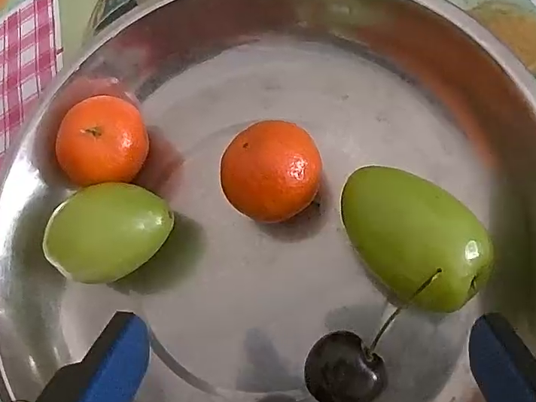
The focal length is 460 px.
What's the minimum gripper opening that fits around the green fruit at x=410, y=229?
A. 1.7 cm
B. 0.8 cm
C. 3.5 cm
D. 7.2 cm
C.
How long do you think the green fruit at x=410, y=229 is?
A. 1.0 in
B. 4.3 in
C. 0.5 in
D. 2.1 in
D.
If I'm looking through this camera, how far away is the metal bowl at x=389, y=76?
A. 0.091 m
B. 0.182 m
B.
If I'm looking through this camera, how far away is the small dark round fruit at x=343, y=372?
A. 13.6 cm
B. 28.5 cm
A.
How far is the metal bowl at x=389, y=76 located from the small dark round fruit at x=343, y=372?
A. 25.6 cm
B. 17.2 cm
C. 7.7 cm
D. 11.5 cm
D.
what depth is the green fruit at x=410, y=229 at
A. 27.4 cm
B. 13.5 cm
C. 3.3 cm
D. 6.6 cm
B.
